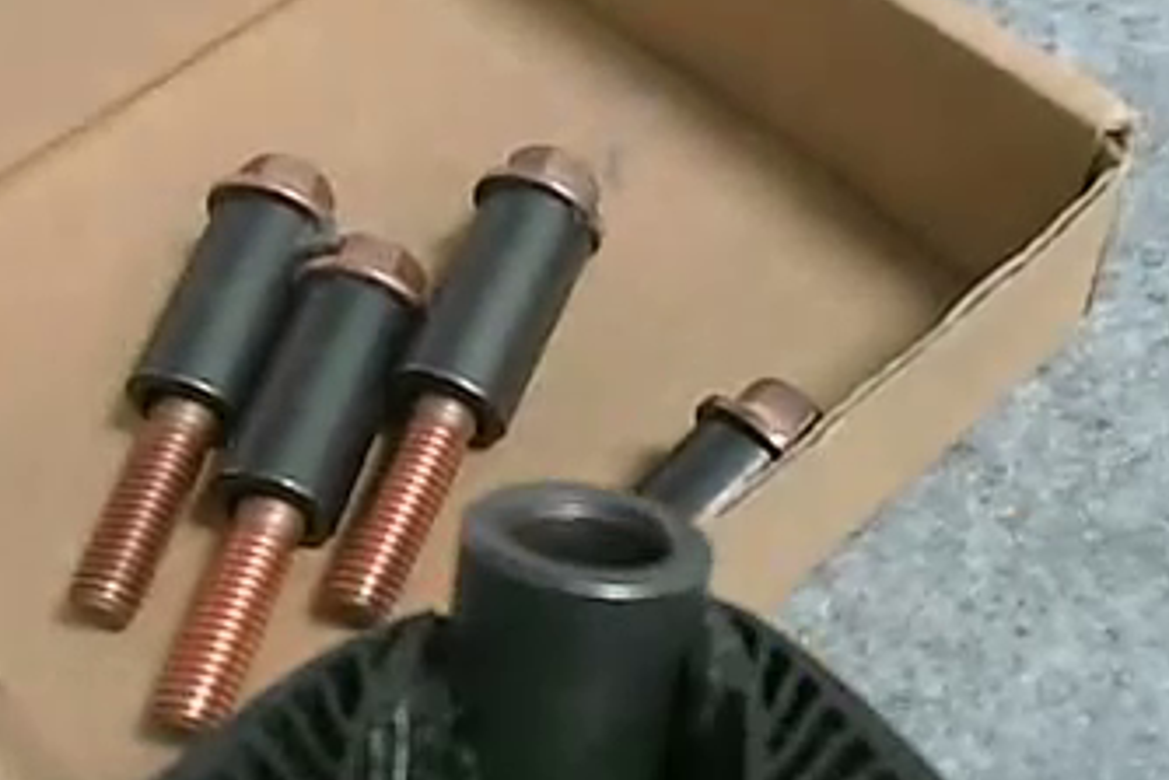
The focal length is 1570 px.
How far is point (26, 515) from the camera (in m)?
0.218
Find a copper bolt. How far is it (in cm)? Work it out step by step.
Location: (225, 631)
Opposite edges: (180, 732), (277, 500)
Apparent size = sqrt((277 - 180)^2 + (732 - 500)^2) = 251 px
True size ≈ 3.1 cm
Depth = focal length * true size / apparent size = 1570 * 3.1 / 251 = 19.4 cm
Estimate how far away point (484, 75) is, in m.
0.262
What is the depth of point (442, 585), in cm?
20.5
